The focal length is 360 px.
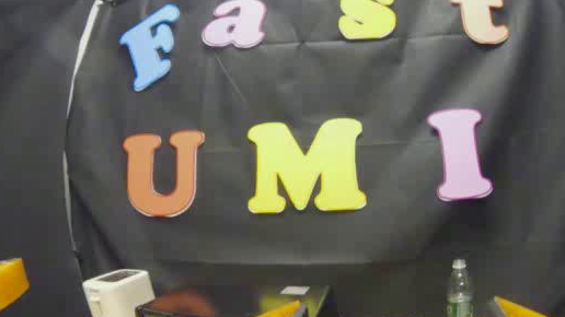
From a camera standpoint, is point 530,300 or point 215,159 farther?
point 215,159

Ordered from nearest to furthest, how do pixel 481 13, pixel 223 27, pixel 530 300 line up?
1. pixel 530 300
2. pixel 481 13
3. pixel 223 27

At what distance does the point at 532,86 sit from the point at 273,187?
2.957 feet

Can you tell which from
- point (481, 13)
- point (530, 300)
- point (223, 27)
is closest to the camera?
point (530, 300)

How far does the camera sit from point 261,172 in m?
1.095

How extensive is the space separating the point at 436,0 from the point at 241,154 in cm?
90.2

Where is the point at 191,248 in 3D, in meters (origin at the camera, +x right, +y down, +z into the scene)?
(-0.310, 0.317, 1.080)

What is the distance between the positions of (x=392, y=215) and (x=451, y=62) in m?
0.581

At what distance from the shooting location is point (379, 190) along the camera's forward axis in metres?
0.980

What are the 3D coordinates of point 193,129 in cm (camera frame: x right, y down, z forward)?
(-30.6, -10.9, 115.8)

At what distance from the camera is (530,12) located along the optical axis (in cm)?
88.5

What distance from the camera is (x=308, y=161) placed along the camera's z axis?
1070 millimetres

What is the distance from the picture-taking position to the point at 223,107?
3.788 feet

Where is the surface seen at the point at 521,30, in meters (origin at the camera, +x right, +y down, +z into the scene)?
(0.750, -0.510, 0.891)

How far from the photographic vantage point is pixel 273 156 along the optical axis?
1099 mm

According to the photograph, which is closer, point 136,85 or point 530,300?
point 530,300

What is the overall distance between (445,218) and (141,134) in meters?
1.064

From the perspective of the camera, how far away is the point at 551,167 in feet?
2.638

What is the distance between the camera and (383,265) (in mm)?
923

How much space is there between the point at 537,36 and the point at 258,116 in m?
0.989

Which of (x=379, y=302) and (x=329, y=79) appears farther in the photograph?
(x=329, y=79)

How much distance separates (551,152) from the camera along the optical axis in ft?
2.661

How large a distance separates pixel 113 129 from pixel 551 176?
1.512 metres
